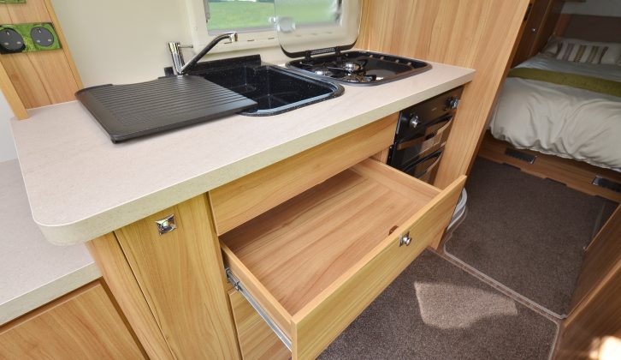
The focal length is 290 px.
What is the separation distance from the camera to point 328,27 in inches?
53.7

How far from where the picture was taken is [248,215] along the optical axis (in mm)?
628

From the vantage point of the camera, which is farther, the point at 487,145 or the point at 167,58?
the point at 487,145

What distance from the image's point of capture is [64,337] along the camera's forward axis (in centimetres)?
51

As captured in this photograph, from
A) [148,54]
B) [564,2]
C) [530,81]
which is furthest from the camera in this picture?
[564,2]

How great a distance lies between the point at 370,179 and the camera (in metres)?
1.08

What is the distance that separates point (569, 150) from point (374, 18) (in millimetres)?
1566

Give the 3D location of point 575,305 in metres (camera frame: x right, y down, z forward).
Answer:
(1.10, 0.52, 1.19)

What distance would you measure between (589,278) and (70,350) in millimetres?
1741

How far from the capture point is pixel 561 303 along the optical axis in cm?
128

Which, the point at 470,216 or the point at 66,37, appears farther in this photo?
the point at 470,216

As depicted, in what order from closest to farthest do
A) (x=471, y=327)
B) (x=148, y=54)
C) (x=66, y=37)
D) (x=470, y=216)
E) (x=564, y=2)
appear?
(x=66, y=37)
(x=148, y=54)
(x=471, y=327)
(x=470, y=216)
(x=564, y=2)

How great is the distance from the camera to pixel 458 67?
122 cm

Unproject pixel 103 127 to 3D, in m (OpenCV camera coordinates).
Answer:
(-0.41, -0.11, 0.58)

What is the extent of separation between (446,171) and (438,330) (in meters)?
0.73

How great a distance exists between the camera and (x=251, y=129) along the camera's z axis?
24.6 inches

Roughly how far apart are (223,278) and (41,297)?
307 millimetres

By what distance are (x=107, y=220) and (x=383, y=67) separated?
4.06 feet

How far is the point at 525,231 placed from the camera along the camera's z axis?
66.3 inches

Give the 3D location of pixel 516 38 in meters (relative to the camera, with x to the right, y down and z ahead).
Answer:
(0.74, -0.51, 1.04)

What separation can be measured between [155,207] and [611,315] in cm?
130

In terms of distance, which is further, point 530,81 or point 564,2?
point 564,2

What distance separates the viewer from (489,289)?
1330 mm
